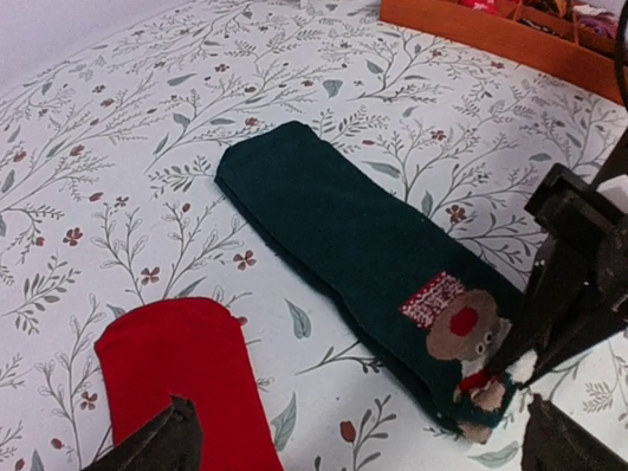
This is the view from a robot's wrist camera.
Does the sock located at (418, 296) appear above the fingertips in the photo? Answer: Yes
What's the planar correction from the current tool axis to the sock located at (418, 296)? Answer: Right by 33 mm, down by 45 mm
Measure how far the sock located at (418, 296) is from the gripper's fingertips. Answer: About 133 mm
